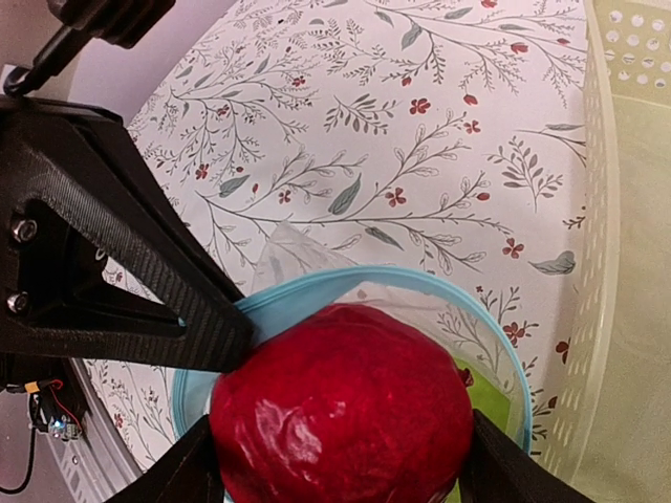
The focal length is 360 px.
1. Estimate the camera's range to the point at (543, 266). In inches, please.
about 7.2 inches
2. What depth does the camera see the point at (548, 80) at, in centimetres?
about 21.6 centimetres
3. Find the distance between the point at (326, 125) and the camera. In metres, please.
about 0.280 metres
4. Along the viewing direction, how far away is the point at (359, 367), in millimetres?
about 71 millimetres
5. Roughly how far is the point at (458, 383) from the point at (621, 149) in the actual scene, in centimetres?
about 21.2 centimetres
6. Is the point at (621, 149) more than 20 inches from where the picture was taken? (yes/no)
no
